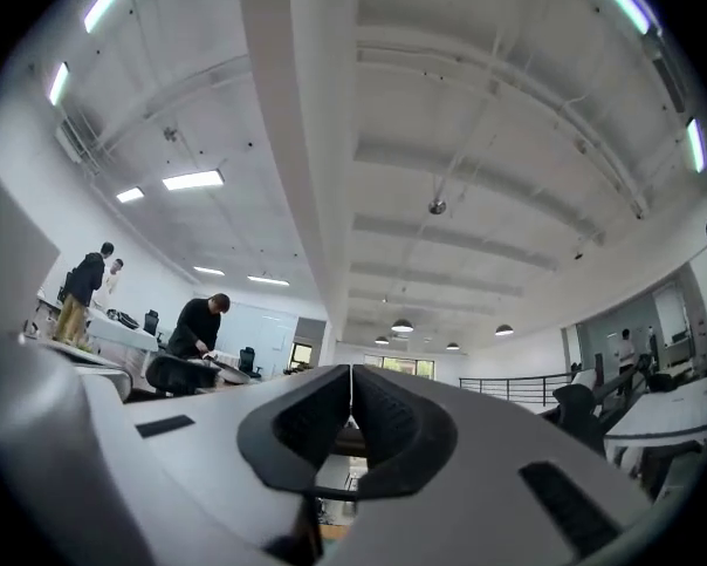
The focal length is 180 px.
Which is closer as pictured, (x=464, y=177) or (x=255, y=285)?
(x=464, y=177)

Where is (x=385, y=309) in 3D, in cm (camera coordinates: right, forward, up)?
(128.1, 693.9, -107.3)

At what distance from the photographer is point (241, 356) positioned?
14.427 feet

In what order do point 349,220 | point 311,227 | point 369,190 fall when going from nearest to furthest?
1. point 311,227
2. point 369,190
3. point 349,220

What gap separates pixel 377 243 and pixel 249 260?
4240 millimetres

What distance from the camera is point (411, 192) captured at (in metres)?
2.66

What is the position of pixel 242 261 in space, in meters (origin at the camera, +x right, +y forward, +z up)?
(-3.832, 5.509, 0.720)

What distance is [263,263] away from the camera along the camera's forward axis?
5383mm

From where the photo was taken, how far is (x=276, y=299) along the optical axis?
5.58m

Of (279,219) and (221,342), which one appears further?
(221,342)

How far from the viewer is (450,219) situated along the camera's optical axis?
3.04 metres

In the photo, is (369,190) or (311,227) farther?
(369,190)

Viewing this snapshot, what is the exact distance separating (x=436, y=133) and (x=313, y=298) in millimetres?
5258

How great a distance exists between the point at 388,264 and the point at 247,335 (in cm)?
481.8

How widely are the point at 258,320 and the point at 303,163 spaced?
218.90 inches

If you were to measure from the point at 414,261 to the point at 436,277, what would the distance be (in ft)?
3.18

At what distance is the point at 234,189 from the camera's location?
9.279 feet

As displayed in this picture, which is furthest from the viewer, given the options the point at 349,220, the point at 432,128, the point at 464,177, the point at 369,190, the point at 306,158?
the point at 349,220

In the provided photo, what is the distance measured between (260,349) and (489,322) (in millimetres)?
8471

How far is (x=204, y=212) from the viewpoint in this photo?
134.85 inches

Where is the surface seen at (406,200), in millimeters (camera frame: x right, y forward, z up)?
(928, 2838, 1418)

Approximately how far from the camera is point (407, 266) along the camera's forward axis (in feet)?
15.19

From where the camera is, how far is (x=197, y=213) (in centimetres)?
346.2
